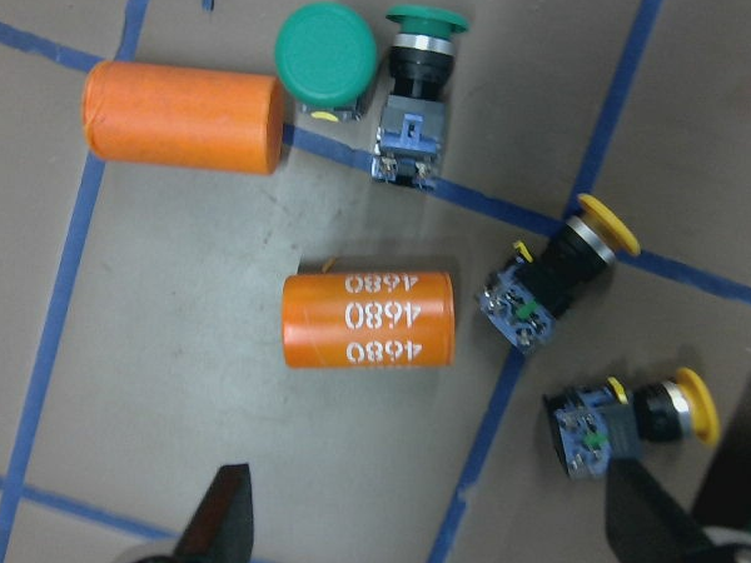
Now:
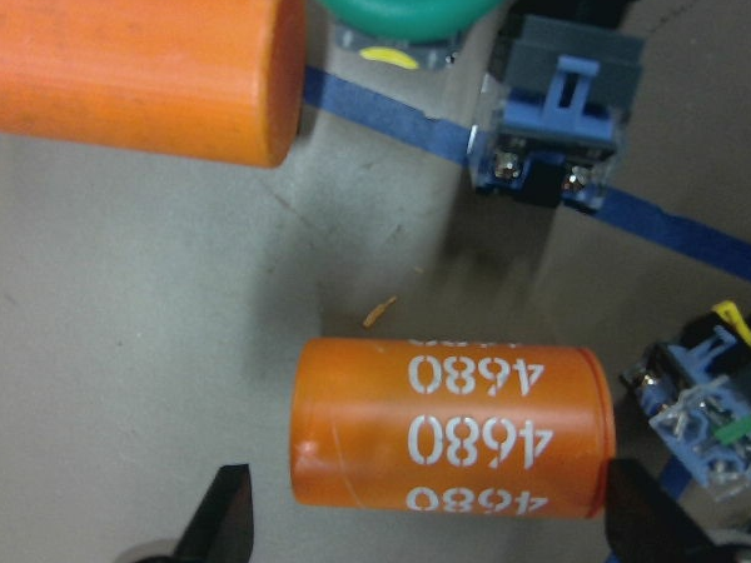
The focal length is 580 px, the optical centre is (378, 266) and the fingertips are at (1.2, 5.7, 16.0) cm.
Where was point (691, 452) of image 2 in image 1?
[505, 325]
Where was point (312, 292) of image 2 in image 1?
[290, 253]
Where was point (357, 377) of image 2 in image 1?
[317, 288]
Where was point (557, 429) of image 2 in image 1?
[423, 305]
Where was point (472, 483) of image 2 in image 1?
[380, 338]
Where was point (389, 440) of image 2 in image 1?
[335, 318]
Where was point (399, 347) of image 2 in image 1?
[341, 274]
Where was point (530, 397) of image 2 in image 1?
[409, 291]
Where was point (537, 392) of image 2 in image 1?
[413, 289]
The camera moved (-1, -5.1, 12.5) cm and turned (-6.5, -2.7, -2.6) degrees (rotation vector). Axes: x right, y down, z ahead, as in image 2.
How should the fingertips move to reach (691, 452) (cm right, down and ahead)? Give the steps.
In image 1: (505, 325)
Lens distortion: small
Corrected for the turn = (505, 325) rotated by (6.5, 2.7, 2.6) degrees = (532, 266)
Disparity in y = 266 - 452 = -186 px
Pixels from centre = 266 - 266 = 0 px
Depth = (focal length × move down - pixels from centre × move ahead) / disparity = (580 × (-5.1) - 0 × 12.5) / (-186) = (-2958 - 0) / (-186) = -2958 / (-186) = 15.9 cm
Right of the camera = (x - centre x) × depth / focal length = (691 - 378) × 15.9 / 580 = 8.6 cm
Down from the camera = (y - centre y) × depth / focal length = (452 - 266) × 15.9 / 580 = 5.1 cm
From the fingertips = (right, down, depth) - fingertips = (8.6, 5.1, 15.9) - (1.2, 5.7, 16.0) = (7.4, -0.6, -0.1) cm
Between the fingers? no
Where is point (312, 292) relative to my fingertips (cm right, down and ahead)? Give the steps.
In image 1: (290, 253)
Lens distortion: small
Corrected for the turn = (290, 253) rotated by (6.5, 2.7, 2.6) degrees = (319, 184)
Disparity in y = 184 - 292 = -108 px
Pixels from centre = 184 - 266 = -82 px
Depth = (focal length × move down - pixels from centre × move ahead) / disparity = (580 × (-5.1) - (-82) × 12.5) / (-108) = (-2958 - (-1025)) / (-108) = -1933 / (-108) = 17.9 cm
Right of the camera = (x - centre x) × depth / focal length = (312 - 378) × 17.9 / 580 = -2.0 cm
Down from the camera = (y - centre y) × depth / focal length = (292 - 266) × 17.9 / 580 = 0.8 cm
From the fingertips = (right, down, depth) - fingertips = (-2.0, 0.8, 17.9) - (1.2, 5.7, 16.0) = (-3.2, -4.9, 1.9) cm
Between the fingers? no
